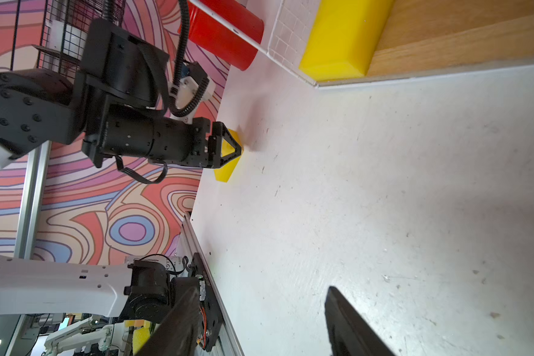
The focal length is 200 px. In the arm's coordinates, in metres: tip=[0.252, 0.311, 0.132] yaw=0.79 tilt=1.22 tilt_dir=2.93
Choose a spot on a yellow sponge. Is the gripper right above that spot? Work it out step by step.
Yellow sponge: pixel (350, 22)
Spot straight below the gripper: (386, 292)
Error right in the picture: about 0.048 m (as if seen from straight overhead; perspective puts the point's pixel left of the landing spot)
Error up in the picture: about 0.202 m
Picture right, in the arm's axes = (cos(yaw), sin(yaw)) = (cos(0.79), sin(0.79)) = (0.704, 0.710)
Picture up, in the arm's axes = (-sin(yaw), cos(yaw)) = (-0.710, 0.704)
Move = error right * picture right + error up * picture up = 0.048 * (0.704, 0.710) + 0.202 * (-0.710, 0.704) = (-0.110, 0.176) m
Target = tip + move = (0.252, 0.311) + (-0.110, 0.176) = (0.142, 0.487) m
Distance to move = sqrt((-0.110)^2 + 0.176^2) = 0.208 m
Lined up (within 0.02 m)? 0.208 >= 0.02, so no
